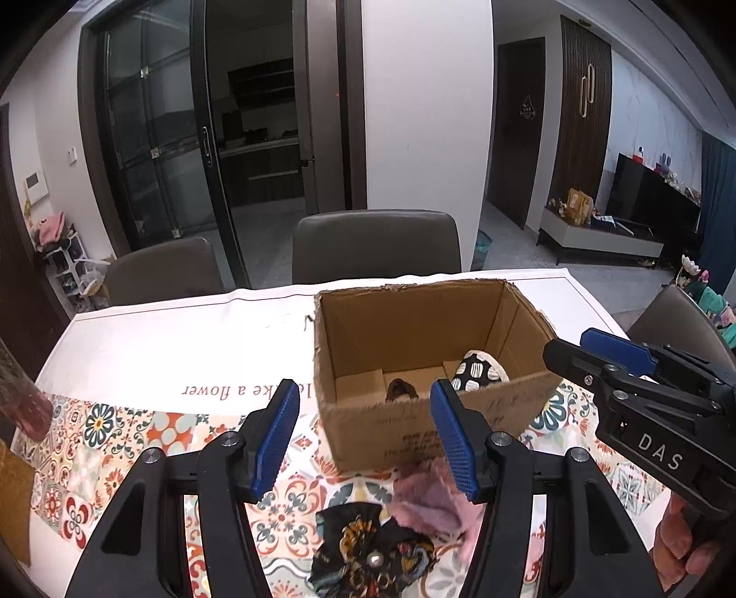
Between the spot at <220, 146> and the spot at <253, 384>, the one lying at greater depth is the spot at <220, 146>.
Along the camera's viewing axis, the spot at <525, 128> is 206 centimeters out.
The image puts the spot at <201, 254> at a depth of 54 centimeters.
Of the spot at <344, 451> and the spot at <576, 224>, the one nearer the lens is the spot at <344, 451>.
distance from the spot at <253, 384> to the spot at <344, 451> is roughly 21 centimeters
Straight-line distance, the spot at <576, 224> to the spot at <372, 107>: 186 centimeters.
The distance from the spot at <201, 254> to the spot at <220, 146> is 310 centimeters.
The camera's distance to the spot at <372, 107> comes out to 95 centimeters.
